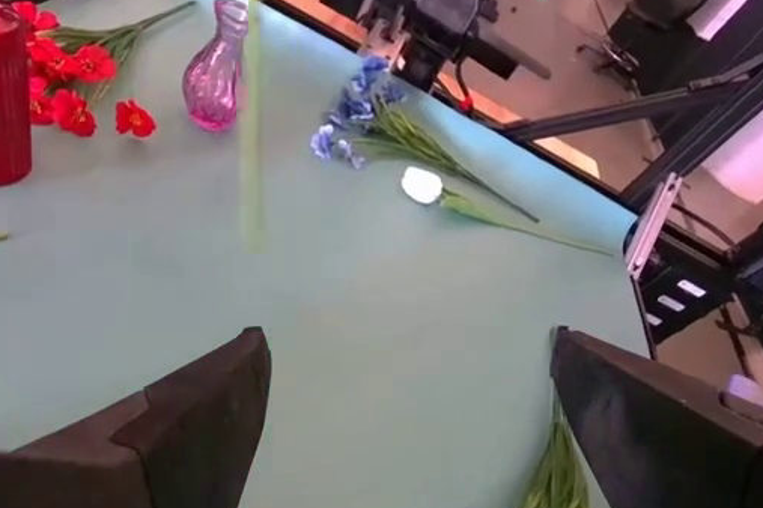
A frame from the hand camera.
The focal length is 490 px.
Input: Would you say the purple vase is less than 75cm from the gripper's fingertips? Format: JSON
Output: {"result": true}
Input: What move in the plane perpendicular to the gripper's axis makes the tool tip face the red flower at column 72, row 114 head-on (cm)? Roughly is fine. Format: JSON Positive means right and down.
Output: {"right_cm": -25, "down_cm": -4}
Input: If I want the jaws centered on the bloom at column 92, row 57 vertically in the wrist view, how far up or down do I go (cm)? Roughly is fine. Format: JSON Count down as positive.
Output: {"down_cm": -8}
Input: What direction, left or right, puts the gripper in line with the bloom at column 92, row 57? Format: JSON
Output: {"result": "left"}
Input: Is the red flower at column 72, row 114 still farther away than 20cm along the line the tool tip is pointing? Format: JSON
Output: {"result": true}
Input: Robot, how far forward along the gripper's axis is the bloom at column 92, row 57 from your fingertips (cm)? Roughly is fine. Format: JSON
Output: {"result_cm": 34}
